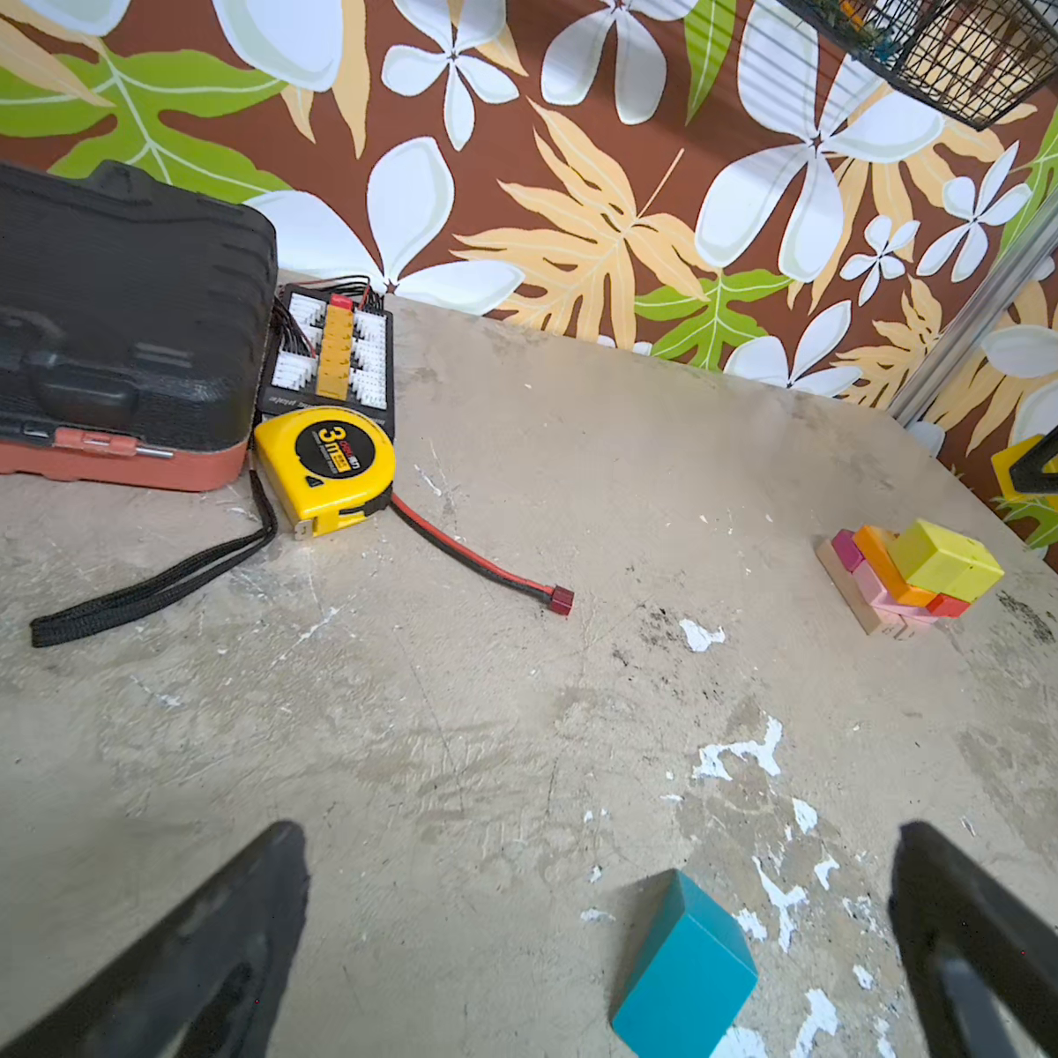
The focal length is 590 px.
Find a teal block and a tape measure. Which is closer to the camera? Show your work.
Teal block: at (694, 972), depth ~ 19.0 cm
Tape measure: at (324, 450), depth ~ 27.9 cm
Compare the depths: 19.0 < 27.9
Answer: teal block
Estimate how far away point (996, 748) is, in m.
0.38
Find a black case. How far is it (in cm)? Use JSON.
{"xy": [24, 299], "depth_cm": 22.4}
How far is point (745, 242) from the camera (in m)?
0.61
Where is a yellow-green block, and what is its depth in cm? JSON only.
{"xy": [947, 563], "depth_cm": 37.7}
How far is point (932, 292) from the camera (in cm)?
75.7
